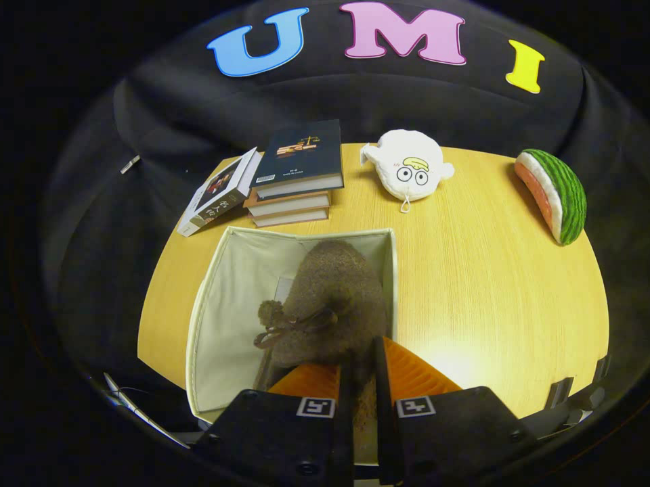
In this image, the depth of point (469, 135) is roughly 55.3 centimetres.
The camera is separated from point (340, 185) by 36.8 centimetres.
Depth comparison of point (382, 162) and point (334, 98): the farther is point (334, 98).
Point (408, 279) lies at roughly 33.9 centimetres from the camera.
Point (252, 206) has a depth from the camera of 40.4 centimetres.
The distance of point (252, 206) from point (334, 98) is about 45.8 centimetres.
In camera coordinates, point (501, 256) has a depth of 31.9 centimetres.
